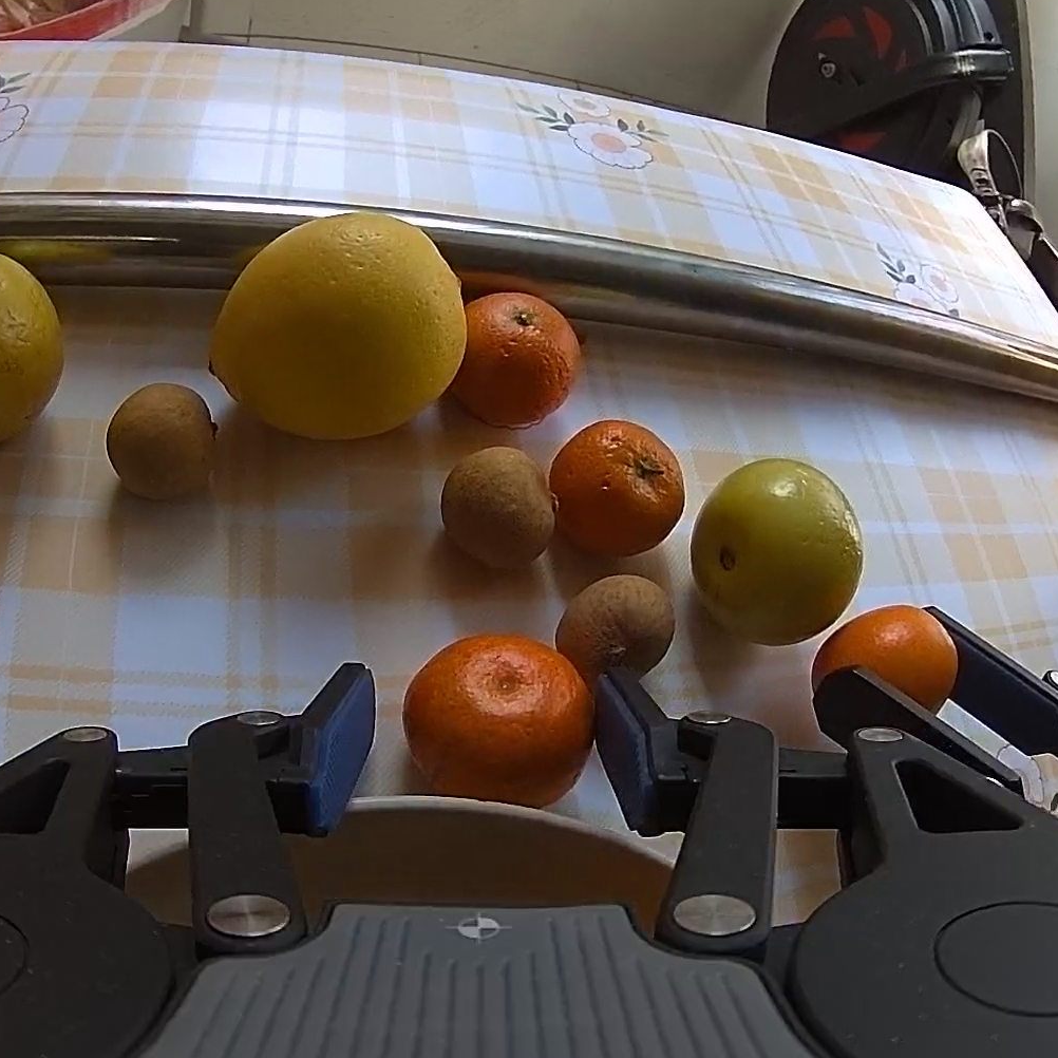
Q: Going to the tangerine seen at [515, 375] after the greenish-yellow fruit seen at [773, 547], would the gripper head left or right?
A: left
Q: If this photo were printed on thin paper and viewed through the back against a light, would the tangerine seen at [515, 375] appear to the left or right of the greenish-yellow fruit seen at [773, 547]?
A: right
